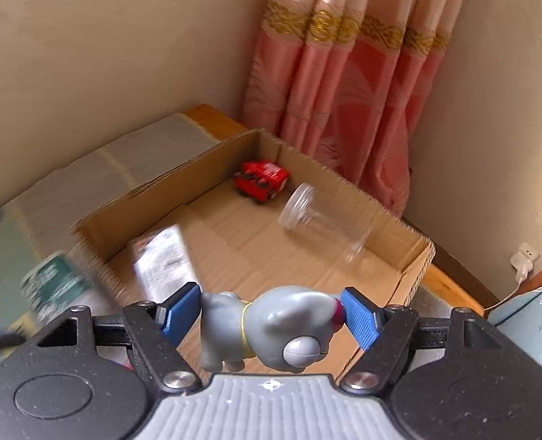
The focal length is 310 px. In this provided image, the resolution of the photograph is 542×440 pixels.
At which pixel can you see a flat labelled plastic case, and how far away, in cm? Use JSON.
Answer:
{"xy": [161, 261], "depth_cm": 28.0}

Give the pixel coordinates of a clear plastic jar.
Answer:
(323, 226)

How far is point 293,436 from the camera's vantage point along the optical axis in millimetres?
42

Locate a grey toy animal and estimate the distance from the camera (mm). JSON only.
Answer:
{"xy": [269, 328], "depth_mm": 110}

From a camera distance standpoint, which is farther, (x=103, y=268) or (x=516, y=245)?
(x=516, y=245)

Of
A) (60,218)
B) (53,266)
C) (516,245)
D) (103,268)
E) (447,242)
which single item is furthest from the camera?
(447,242)

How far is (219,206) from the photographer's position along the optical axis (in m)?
0.353

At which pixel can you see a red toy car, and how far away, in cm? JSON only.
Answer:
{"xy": [261, 180], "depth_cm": 35.0}

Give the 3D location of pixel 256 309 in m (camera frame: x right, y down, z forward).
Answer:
(-0.006, 0.035, 0.117)

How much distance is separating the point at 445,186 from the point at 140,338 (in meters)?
1.075

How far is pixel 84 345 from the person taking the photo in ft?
0.205

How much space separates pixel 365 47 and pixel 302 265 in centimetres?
47.3

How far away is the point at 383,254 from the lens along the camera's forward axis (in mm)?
344

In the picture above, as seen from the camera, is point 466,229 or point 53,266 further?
point 466,229

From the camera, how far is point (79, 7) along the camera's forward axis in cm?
24.4

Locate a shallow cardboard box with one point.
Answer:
(415, 261)

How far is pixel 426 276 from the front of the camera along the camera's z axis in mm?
360

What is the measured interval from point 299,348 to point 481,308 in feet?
1.226

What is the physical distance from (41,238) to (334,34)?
489mm

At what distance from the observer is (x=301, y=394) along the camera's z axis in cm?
5.3

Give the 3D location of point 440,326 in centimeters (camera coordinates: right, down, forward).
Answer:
(5.2, 3.3, 8.1)

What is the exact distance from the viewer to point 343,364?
0.838 ft
